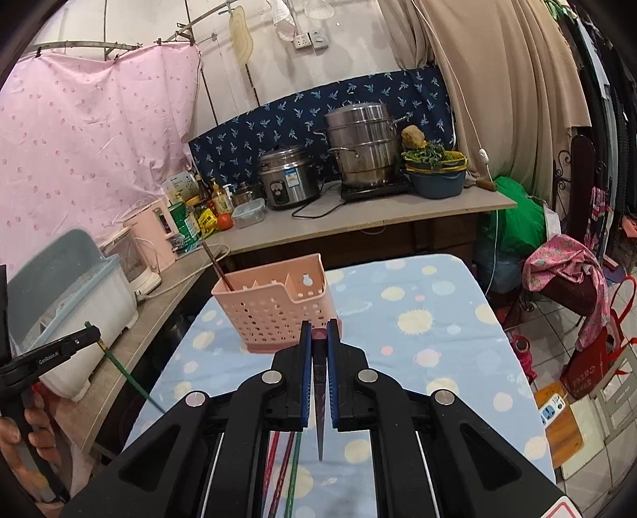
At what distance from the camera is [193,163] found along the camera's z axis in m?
1.27

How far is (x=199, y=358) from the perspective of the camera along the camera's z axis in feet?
1.53

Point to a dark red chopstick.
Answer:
(319, 337)

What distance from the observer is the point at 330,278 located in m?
0.60

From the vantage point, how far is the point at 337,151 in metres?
0.87

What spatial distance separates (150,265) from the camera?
76.7cm

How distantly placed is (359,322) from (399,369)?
131 mm

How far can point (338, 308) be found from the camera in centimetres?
49.7

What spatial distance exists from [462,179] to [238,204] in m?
1.06

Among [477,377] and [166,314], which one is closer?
[477,377]

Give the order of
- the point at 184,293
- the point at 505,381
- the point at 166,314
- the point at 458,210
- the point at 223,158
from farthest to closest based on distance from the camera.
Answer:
the point at 223,158
the point at 458,210
the point at 184,293
the point at 166,314
the point at 505,381

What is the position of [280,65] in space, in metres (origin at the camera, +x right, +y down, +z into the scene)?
(-0.219, -1.127, 1.018)

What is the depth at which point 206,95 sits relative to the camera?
1118 mm

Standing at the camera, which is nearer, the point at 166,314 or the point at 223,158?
the point at 166,314

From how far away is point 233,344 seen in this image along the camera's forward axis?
1.581ft

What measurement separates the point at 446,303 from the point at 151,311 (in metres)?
0.73

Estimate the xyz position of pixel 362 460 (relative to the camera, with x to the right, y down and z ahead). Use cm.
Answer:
(5.2, 23.6, 23.1)

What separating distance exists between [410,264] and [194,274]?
2.004 feet
